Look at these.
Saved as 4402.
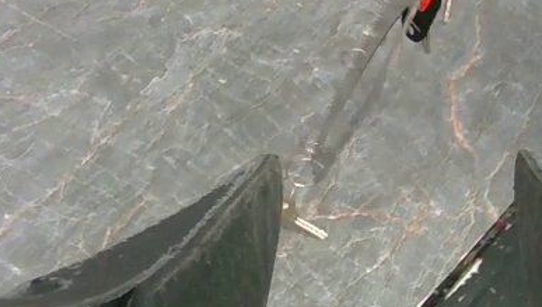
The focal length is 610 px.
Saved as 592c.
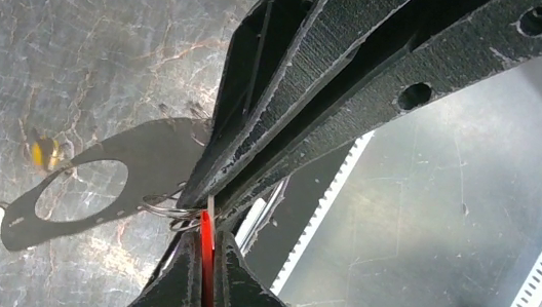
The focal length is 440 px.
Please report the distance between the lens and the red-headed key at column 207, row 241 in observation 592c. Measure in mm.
122 mm from the camera.

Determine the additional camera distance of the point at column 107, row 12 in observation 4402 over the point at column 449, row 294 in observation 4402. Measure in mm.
The point at column 107, row 12 in observation 4402 is 80 mm farther back.

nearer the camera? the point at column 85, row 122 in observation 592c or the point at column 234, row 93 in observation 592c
the point at column 234, row 93 in observation 592c

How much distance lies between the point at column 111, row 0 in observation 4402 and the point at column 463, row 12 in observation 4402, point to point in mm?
Looks like 330 mm.

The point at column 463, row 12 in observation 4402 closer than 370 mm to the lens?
no

